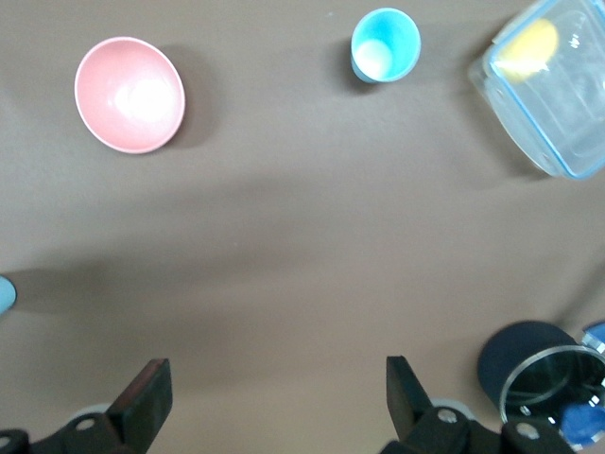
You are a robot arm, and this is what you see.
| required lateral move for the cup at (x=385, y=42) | Right. |
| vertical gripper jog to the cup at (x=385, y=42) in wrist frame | Up by 10.4 inches. |
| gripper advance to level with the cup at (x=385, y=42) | 13.4 inches. |
